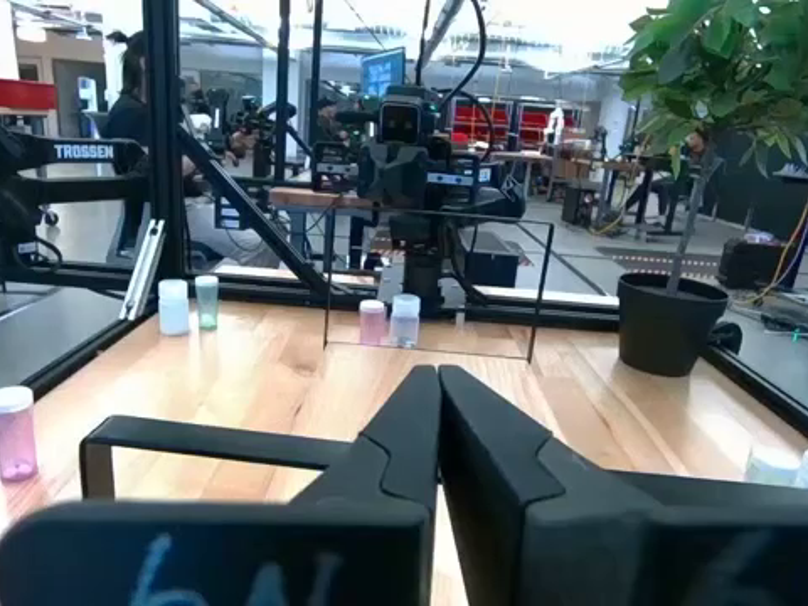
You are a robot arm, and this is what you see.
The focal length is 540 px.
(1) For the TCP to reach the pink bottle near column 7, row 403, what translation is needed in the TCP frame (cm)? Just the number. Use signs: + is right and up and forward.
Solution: [-26.4, -13.6, 21.6]
